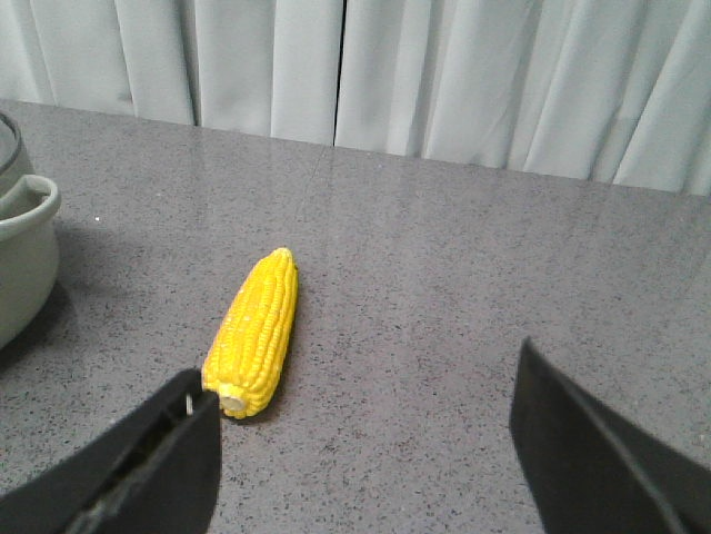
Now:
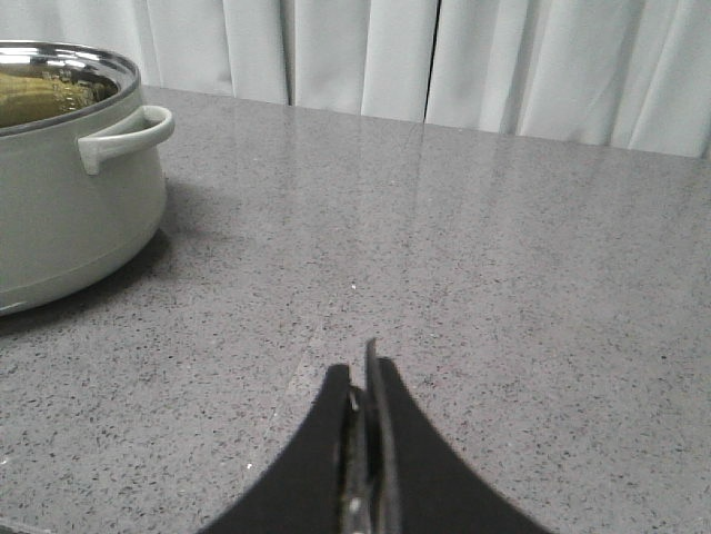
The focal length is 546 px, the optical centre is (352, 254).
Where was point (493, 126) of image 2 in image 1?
[400, 149]
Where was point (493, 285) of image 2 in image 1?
[394, 332]
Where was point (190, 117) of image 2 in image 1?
[88, 143]
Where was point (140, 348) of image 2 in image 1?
[34, 434]
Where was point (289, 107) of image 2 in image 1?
[195, 128]
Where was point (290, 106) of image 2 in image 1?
[196, 127]
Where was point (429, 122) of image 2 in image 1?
[338, 146]
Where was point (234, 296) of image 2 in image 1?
[135, 364]
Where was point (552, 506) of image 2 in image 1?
out of view
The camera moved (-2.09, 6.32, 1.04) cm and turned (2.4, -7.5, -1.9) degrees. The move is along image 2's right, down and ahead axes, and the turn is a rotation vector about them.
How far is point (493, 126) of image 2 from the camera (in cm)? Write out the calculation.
Same point in image 1: (400, 149)
Lens distortion: small
With the camera's turn undone = (400, 149) rotated by (-2.4, 7.5, 1.9) degrees = (476, 174)
Shift in y = 174 - 126 = 48 px
Pixels from centre = 174 - 254 = -80 px
Depth = (focal length * move down - pixels from centre * move ahead) / shift = (546 * 6.32 - (-80) * 1.04) / 48 = (3450.72 - (-83.2)) / 48 = 3533.92 / 48 = 73.6 cm
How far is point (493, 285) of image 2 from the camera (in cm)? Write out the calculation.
Same point in image 1: (394, 332)
Lens distortion: small
With the camera's turn undone = (394, 332) rotated by (-2.4, 7.5, 1.9) degrees = (465, 360)
Shift in y = 360 - 285 = 75 px
Pixels from centre = 360 - 254 = 106 px
Depth = (focal length * move down - pixels from centre * move ahead) / shift = (546 * 6.32 - 106 * 1.04) / 75 = (3450.72 - 110.24) / 75 = 3340.48 / 75 = 44.5 cm
